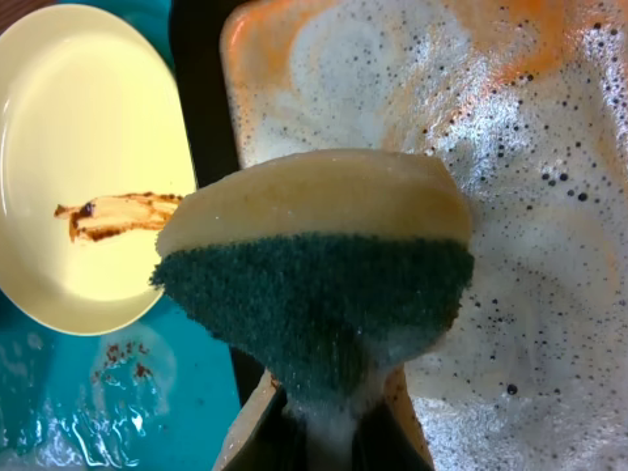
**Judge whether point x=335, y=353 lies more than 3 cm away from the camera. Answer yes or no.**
Yes.

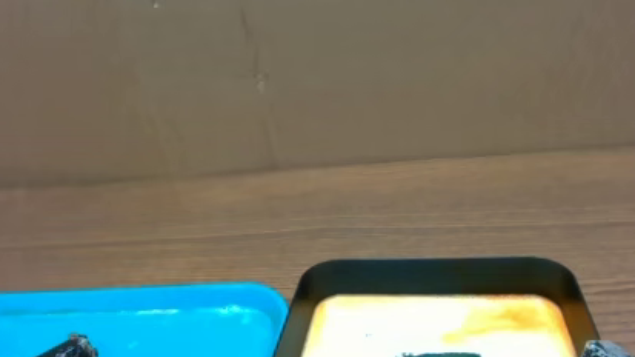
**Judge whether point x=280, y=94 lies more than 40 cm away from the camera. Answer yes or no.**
Yes.

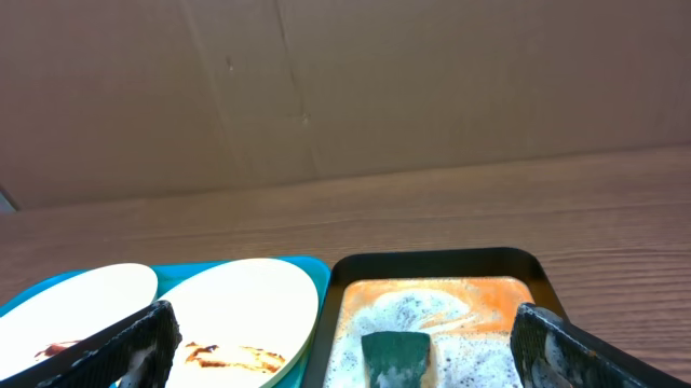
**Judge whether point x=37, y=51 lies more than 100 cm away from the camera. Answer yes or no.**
No.

